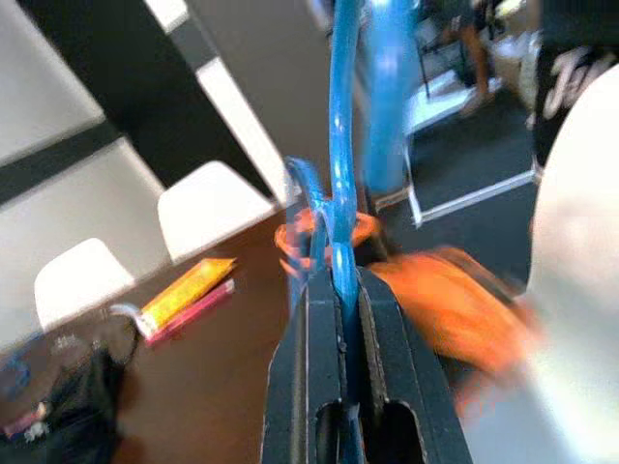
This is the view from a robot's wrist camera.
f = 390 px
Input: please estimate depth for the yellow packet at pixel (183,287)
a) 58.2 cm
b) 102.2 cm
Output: a
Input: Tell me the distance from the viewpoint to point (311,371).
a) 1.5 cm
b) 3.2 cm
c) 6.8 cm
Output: c
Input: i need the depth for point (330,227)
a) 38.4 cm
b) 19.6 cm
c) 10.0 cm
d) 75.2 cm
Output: c
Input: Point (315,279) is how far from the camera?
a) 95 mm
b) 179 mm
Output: a
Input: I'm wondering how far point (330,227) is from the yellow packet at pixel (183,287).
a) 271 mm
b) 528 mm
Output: b
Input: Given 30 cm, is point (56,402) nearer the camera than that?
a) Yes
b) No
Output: b
